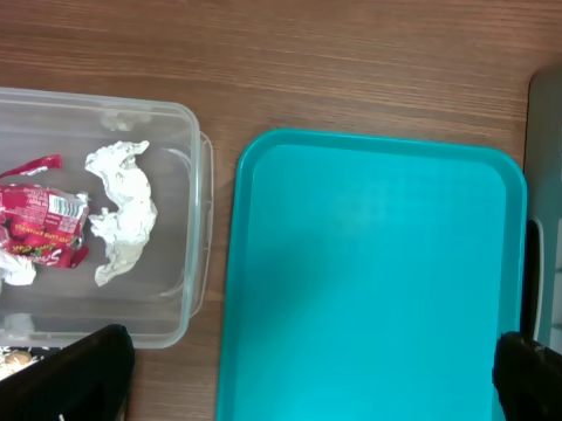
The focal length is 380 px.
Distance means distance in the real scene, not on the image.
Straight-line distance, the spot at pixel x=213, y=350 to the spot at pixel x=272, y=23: 14 inches.
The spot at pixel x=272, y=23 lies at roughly 16 inches from the camera.
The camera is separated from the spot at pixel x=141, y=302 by 15 inches.
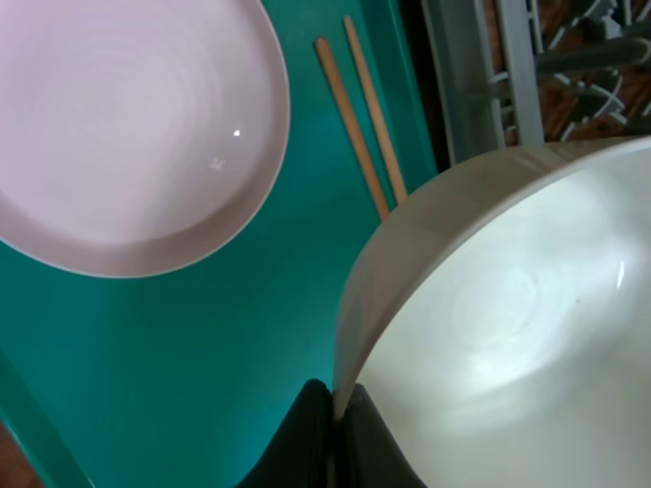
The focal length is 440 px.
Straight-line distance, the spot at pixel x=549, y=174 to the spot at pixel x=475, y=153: 6 inches.
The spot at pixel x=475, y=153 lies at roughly 9 inches from the camera.
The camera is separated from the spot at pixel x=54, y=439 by 12 inches.
